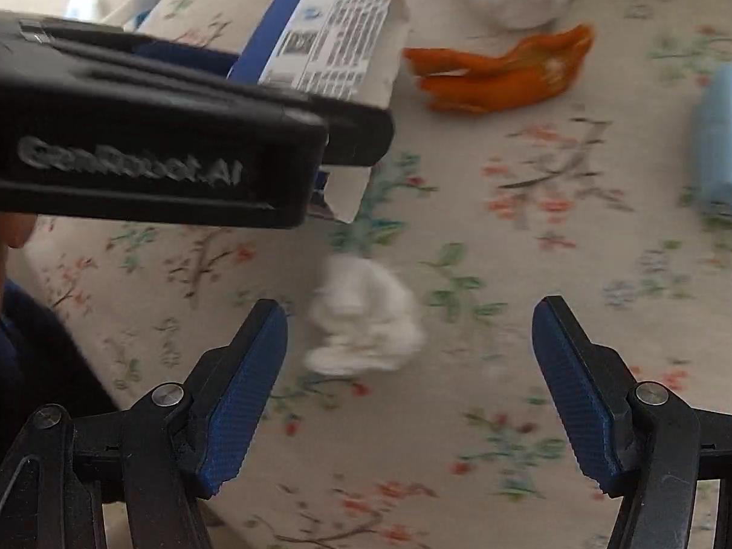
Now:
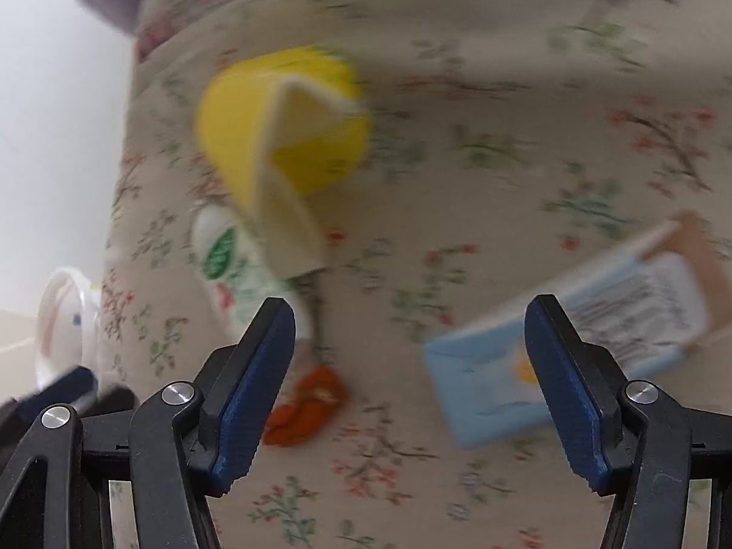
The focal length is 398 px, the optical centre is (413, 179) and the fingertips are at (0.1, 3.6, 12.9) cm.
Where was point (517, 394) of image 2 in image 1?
out of view
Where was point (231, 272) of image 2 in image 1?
out of view
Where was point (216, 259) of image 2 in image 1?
out of view
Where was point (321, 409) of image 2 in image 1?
[535, 85]
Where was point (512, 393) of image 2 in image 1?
out of view
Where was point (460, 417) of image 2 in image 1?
out of view
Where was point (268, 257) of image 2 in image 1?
out of view
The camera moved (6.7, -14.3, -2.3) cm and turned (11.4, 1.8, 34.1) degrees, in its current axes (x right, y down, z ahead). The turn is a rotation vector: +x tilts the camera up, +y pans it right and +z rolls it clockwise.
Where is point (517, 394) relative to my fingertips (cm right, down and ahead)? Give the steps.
Match in image 1: out of view, so can't triangulate
Depth by eye: about 12.4 cm
Right of the camera: about 3.7 cm
Down from the camera: about 7.7 cm
From the fingertips = (right, down, depth) - fingertips = (3.7, 7.7, 12.4) - (0.1, 3.6, 12.9) = (3.6, 4.1, -0.5) cm
Between the fingers? no
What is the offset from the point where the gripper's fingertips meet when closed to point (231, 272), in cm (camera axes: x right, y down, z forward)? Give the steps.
Match in image 1: out of view, so can't triangulate
Depth by eye: about 19.6 cm
Right of the camera: about -9.9 cm
Down from the camera: about 5.1 cm
From the fingertips = (right, down, depth) - fingertips = (-9.9, 5.1, 19.6) - (0.1, 3.6, 12.9) = (-10.0, 1.5, 6.7) cm
Between the fingers? no
